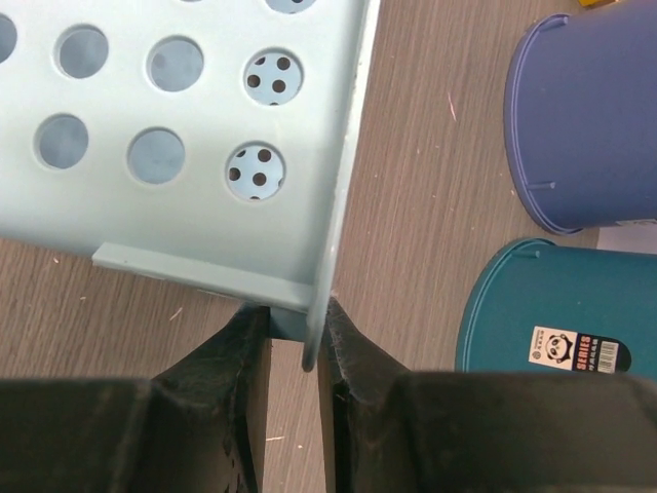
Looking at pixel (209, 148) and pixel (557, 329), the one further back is pixel (557, 329).
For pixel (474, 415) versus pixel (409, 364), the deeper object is pixel (409, 364).
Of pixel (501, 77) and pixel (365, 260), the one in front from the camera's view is pixel (365, 260).
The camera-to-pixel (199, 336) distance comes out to 0.264 m.
